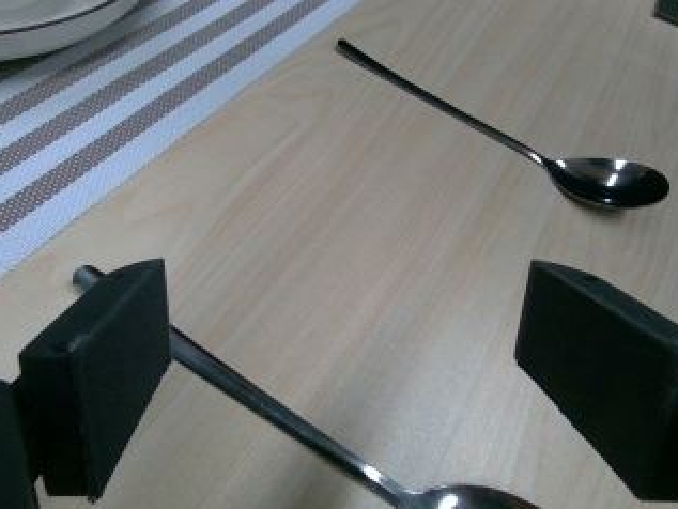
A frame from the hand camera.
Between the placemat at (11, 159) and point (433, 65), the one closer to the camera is the placemat at (11, 159).
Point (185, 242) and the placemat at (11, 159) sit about 8 centimetres from each other.
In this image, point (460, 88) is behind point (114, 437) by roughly 20 centimetres.
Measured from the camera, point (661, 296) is 21 centimetres away.
